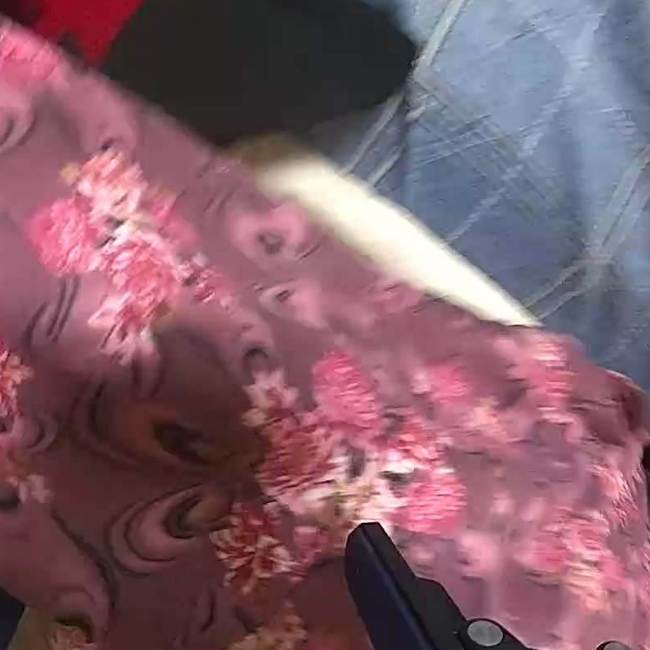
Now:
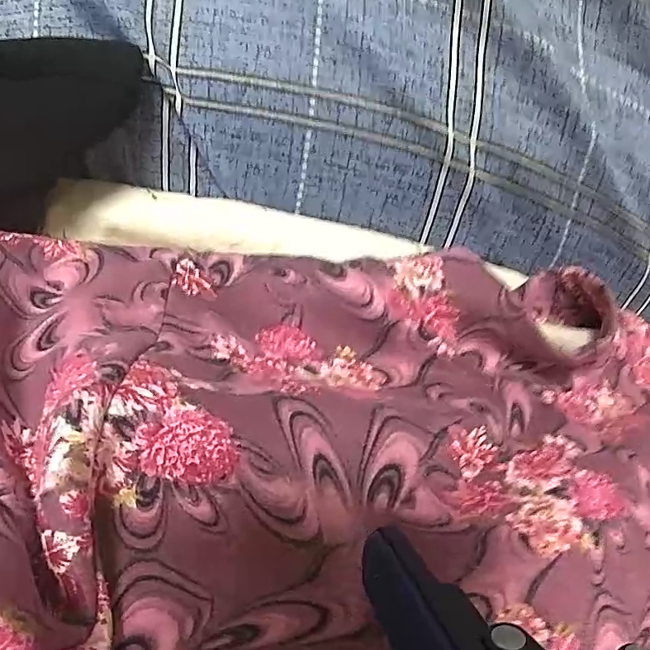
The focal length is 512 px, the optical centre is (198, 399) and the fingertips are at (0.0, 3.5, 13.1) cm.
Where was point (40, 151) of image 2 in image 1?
[279, 99]
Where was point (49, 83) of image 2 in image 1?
[307, 24]
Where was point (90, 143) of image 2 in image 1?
[332, 115]
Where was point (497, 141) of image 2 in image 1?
[621, 266]
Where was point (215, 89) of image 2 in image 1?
[442, 115]
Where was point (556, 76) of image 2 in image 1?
out of view
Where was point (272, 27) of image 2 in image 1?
[516, 87]
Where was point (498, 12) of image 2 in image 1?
out of view
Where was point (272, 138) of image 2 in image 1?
[463, 180]
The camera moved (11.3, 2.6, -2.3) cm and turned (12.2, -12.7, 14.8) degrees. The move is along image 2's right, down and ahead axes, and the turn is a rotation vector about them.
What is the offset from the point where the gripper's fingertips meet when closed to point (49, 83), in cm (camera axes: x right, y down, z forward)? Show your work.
Match in image 1: (307, 24)
Lens distortion: too large to triangulate
Depth ≈ 18.5 cm
Right of the camera ≈ -6.5 cm
Down from the camera ≈ -13.8 cm
From the fingertips = (right, down, depth) − fingertips = (-6.5, -13.8, 18.5) − (0.0, 3.5, 13.1) = (-6.5, -17.3, 5.4) cm
Between the fingers? no
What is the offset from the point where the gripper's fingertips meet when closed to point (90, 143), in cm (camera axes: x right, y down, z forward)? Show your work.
Match in image 1: (332, 115)
Lens distortion: large, but it has little effect on this depth
Without the rotation = (332, 115) rotated by (-12.2, 12.7, -14.8) degrees = (378, 193)
Disparity in x = 378 − 90 = 288 px
Pixels from centre = 378 − 198 = 180 px
Depth = (focal length × move right − pixels from centre × move ahead) ÷ disparity = (512 × 11.3 − 180 × (-2.3)) ÷ 288 = (5785.6 − (-414)) ÷ 288 = 6199.6 ÷ 288 = 21.5 cm
Right of the camera ≈ -5.1 cm
Down from the camera ≈ -12.1 cm
From the fingertips = (right, down, depth) − fingertips = (-5.1, -12.1, 21.5) − (0.0, 3.5, 13.1) = (-5.1, -15.6, 8.4) cm
Between the fingers? no
